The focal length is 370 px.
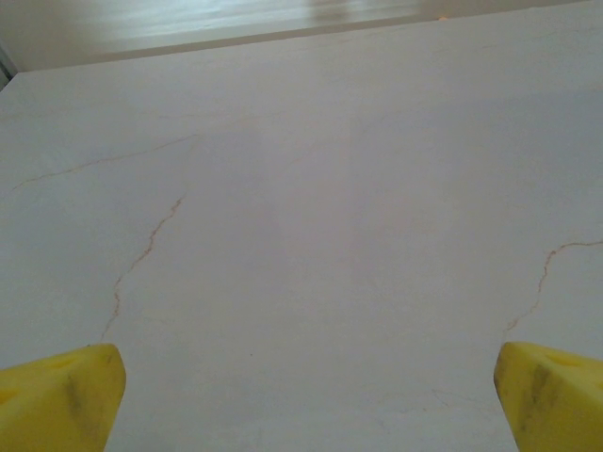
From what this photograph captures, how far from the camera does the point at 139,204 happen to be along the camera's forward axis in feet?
0.762

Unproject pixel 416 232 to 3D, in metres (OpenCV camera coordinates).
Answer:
(0.062, 0.004, 0.199)

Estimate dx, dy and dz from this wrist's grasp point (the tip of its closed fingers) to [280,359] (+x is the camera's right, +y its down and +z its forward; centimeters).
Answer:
(-1.1, 2.3, 6.6)

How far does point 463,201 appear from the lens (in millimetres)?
210

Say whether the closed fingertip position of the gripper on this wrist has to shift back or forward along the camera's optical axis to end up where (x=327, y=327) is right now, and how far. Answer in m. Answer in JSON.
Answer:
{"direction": "forward", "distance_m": 0.074}

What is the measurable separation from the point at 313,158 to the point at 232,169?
5.4 cm

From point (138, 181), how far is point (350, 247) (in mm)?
151

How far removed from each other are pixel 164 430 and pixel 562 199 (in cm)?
22.9

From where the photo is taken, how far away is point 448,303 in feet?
0.557

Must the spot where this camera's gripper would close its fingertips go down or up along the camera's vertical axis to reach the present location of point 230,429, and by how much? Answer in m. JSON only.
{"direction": "down", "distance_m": 0.045}

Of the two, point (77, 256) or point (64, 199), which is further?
point (64, 199)

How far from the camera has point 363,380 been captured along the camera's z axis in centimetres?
15.1

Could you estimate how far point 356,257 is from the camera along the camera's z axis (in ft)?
0.628

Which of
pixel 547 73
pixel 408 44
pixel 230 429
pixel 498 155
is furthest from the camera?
pixel 408 44

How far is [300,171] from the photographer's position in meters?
0.240

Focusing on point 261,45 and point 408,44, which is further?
point 261,45

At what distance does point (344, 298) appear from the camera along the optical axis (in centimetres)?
17.7

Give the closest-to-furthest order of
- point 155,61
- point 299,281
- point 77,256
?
point 299,281 → point 77,256 → point 155,61

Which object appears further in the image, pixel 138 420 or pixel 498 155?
pixel 498 155

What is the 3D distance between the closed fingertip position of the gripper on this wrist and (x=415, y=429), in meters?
0.073

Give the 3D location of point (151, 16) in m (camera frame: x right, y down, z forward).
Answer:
(-0.156, -0.216, 0.379)

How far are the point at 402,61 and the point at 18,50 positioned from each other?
402 mm

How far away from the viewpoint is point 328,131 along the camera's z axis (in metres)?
0.265

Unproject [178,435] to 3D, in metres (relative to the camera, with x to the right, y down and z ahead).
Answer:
(-0.048, 0.082, 0.144)

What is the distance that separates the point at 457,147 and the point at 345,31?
220 mm

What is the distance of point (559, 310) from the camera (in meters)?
0.163

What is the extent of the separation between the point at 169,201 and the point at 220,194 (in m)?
0.032
